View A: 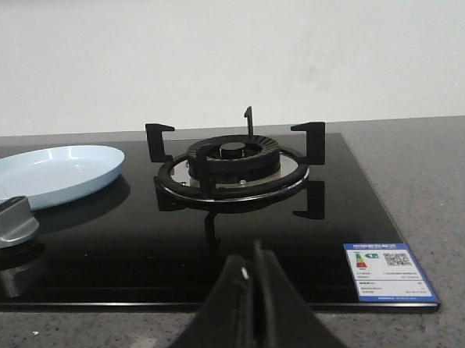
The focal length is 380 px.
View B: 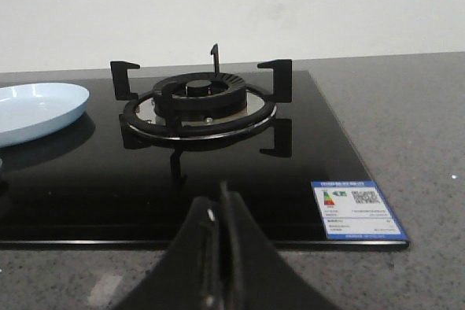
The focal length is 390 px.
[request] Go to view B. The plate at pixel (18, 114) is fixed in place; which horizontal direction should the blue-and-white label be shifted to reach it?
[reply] left
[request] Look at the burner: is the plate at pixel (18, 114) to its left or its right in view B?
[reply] left
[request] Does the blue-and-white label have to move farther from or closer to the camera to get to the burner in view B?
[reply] farther
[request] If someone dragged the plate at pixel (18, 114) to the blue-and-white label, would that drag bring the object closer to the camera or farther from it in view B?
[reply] closer
